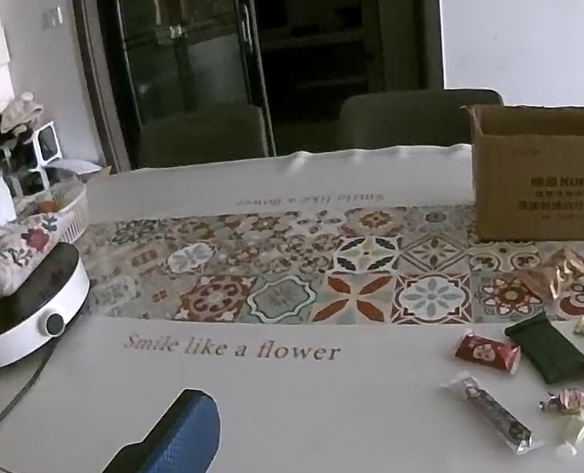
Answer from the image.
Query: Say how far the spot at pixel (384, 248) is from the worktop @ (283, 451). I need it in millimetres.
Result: 335 mm
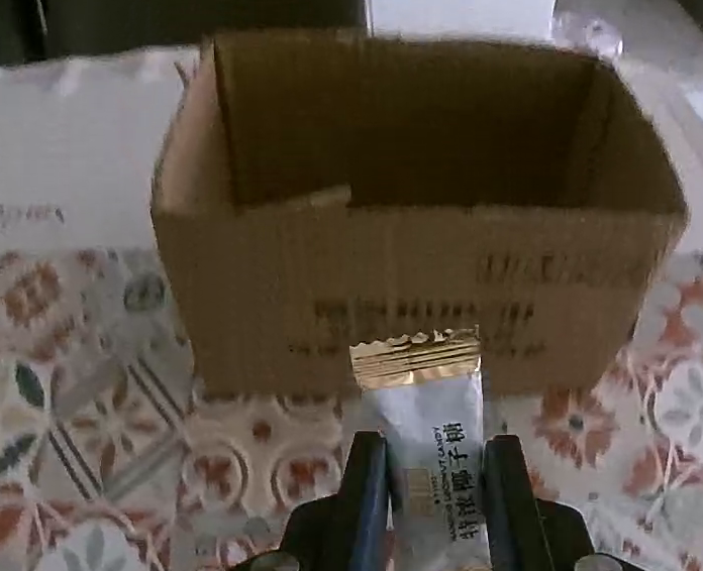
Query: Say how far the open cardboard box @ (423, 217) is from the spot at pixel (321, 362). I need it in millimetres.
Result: 116 mm
